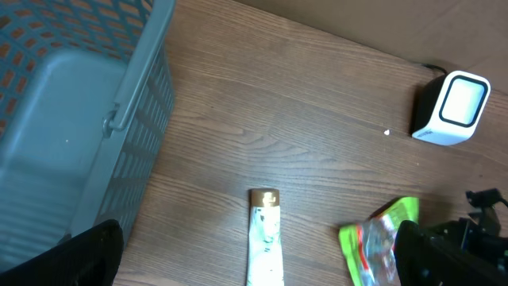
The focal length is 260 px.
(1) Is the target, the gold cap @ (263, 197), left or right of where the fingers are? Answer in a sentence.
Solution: Relative to the gripper, the gold cap @ (263, 197) is on the right.
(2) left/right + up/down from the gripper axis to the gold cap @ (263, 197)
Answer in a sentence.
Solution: To line the gripper up with the gold cap @ (263, 197) in its own frame, it should move 1.4 cm right and 19.7 cm down.
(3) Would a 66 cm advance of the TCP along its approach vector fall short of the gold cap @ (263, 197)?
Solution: nope
